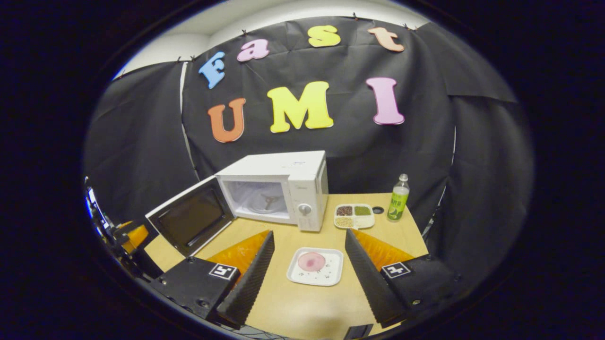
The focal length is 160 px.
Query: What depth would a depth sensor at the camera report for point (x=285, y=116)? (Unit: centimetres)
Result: 79.8
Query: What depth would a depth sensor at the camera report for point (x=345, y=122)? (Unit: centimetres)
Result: 73.1
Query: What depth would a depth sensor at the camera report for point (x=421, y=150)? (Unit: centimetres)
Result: 65.6
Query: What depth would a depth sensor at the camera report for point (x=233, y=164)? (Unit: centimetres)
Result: 67.3
